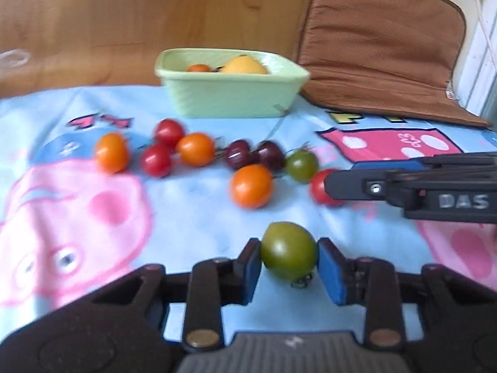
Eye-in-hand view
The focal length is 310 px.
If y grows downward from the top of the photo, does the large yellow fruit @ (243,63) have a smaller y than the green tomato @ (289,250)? Yes.
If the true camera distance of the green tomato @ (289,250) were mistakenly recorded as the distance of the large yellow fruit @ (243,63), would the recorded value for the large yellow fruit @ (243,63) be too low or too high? Too low.
